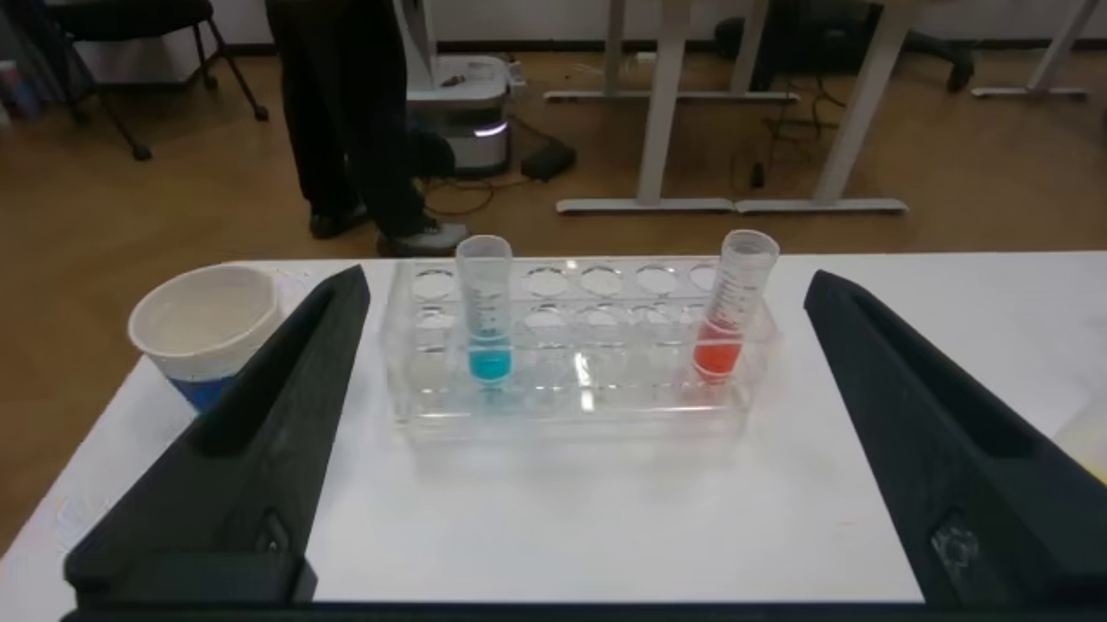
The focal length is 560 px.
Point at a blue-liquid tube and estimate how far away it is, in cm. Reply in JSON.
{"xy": [486, 249], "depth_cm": 31.0}
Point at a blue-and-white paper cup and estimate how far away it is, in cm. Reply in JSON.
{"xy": [204, 318], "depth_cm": 32.4}
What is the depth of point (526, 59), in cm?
299.1
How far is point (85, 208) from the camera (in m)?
1.851
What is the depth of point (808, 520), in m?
0.317
